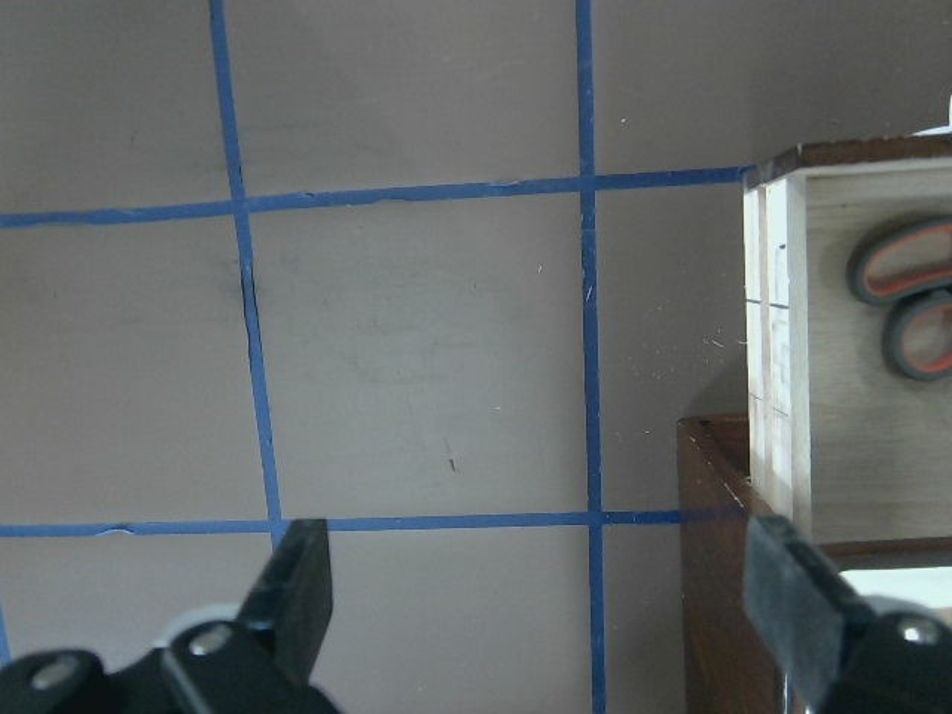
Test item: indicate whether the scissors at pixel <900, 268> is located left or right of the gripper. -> Right
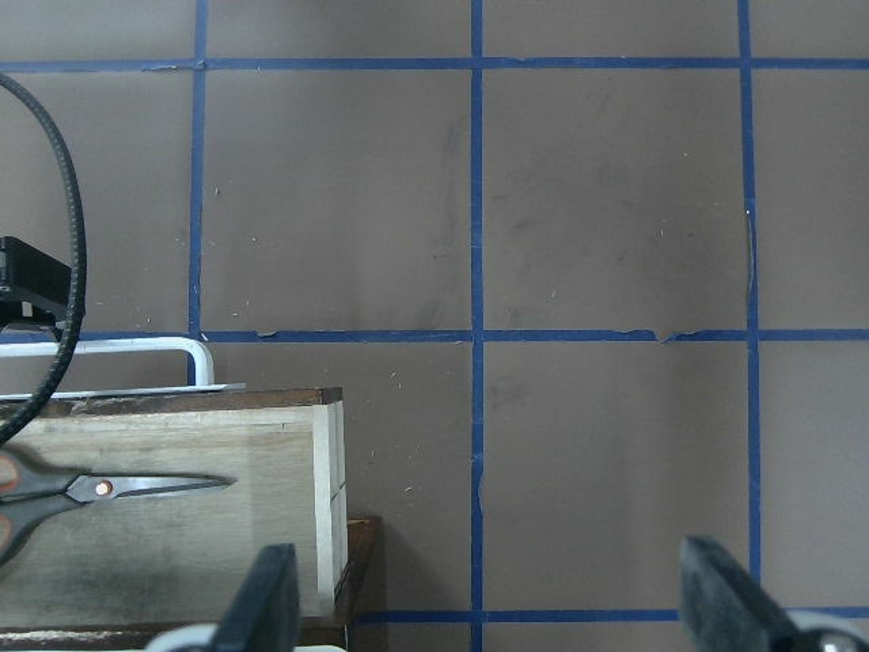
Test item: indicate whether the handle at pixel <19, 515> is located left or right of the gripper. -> Left
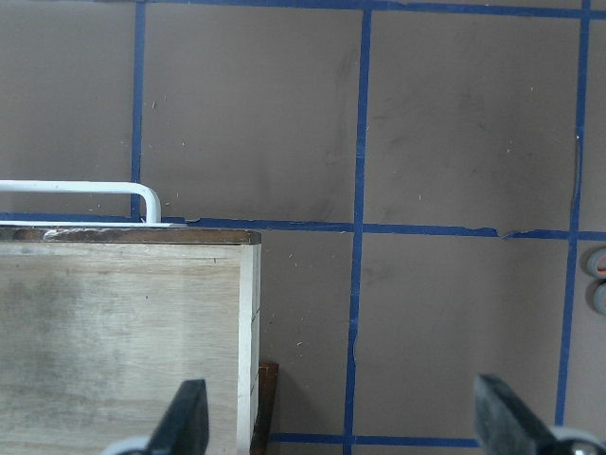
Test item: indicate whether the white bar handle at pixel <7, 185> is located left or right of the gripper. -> Left
